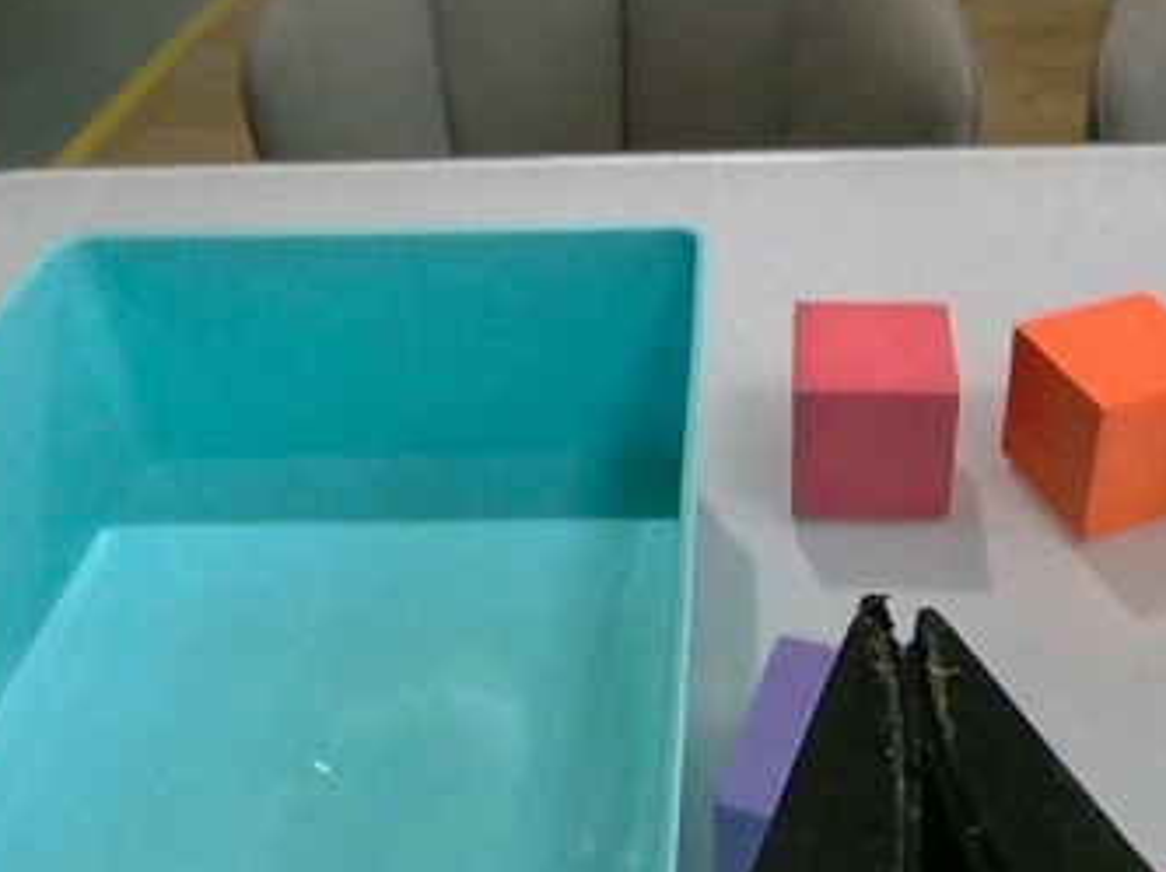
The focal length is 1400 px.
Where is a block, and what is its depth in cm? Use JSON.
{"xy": [1122, 393], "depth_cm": 47.6}
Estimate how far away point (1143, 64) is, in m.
0.85
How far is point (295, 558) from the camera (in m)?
0.51
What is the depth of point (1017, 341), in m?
0.51
